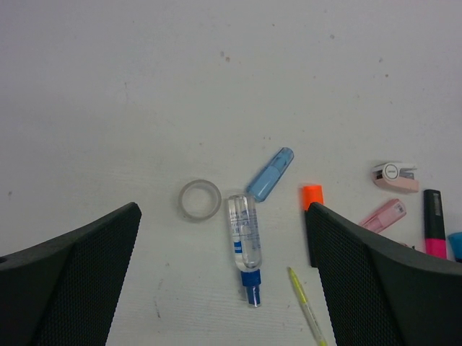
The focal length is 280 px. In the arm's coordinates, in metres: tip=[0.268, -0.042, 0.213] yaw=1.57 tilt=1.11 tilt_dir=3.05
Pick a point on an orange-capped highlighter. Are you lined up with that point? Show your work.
Orange-capped highlighter: pixel (312, 192)
Going straight down, the gripper lands at: (194, 236)
Error right in the picture ≈ 0.149 m
Error up in the picture ≈ 0.057 m
Picture right, in the arm's axes = (cos(yaw), sin(yaw)) = (cos(1.57), sin(1.57)) = (0.001, 1.000)
Picture up, in the arm's axes = (-sin(yaw), cos(yaw)) = (-1.000, 0.001)
Move = error right · picture right + error up · picture up = 0.149 · (0.001, 1.000) + 0.057 · (-1.000, 0.001) = (-0.057, 0.149) m
Target = tip + move = (0.268, -0.042) + (-0.057, 0.149) = (0.211, 0.107) m
Distance to move = √((-0.057)² + 0.149²) = 0.160 m
Lined up (within 0.02 m)? 0.160 ≥ 0.02, so no
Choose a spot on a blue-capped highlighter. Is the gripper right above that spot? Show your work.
Blue-capped highlighter: pixel (262, 185)
Going straight down, the gripper lands at: (194, 236)
Error right in the picture ≈ 0.081 m
Error up in the picture ≈ 0.064 m
Picture right, in the arm's axes = (cos(yaw), sin(yaw)) = (cos(1.57), sin(1.57)) = (0.001, 1.000)
Picture up, in the arm's axes = (-sin(yaw), cos(yaw)) = (-1.000, 0.001)
Move = error right · picture right + error up · picture up = 0.081 · (0.001, 1.000) + 0.064 · (-1.000, 0.001) = (-0.064, 0.081) m
Target = tip + move = (0.268, -0.042) + (-0.064, 0.081) = (0.204, 0.039) m
Distance to move = √((-0.064)² + 0.081²) = 0.103 m
Lined up (within 0.02 m)? 0.103 ≥ 0.02, so no
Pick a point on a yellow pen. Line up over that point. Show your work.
Yellow pen: pixel (307, 310)
Going straight down, the gripper lands at: (194, 236)
Error right in the picture ≈ 0.142 m
Error up in the picture ≈ -0.088 m
Picture right, in the arm's axes = (cos(yaw), sin(yaw)) = (cos(1.57), sin(1.57)) = (0.001, 1.000)
Picture up, in the arm's axes = (-sin(yaw), cos(yaw)) = (-1.000, 0.001)
Move = error right · picture right + error up · picture up = 0.142 · (0.001, 1.000) + (-0.088) · (-1.000, 0.001) = (0.088, 0.142) m
Target = tip + move = (0.268, -0.042) + (0.088, 0.142) = (0.356, 0.100) m
Distance to move = √(0.088² + 0.142²) = 0.167 m
Lined up before the move (within 0.02 m)? 0.167 ≥ 0.02, so no
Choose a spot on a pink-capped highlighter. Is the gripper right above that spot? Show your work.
Pink-capped highlighter: pixel (392, 210)
Going straight down, the gripper lands at: (194, 236)
Error right in the picture ≈ 0.269 m
Error up in the picture ≈ 0.038 m
Picture right, in the arm's axes = (cos(yaw), sin(yaw)) = (cos(1.57), sin(1.57)) = (0.001, 1.000)
Picture up, in the arm's axes = (-sin(yaw), cos(yaw)) = (-1.000, 0.001)
Move = error right · picture right + error up · picture up = 0.269 · (0.001, 1.000) + 0.038 · (-1.000, 0.001) = (-0.038, 0.269) m
Target = tip + move = (0.268, -0.042) + (-0.038, 0.269) = (0.230, 0.227) m
Distance to move = √((-0.038)² + 0.269²) = 0.272 m
Lined up (within 0.02 m)? 0.272 ≥ 0.02, so no
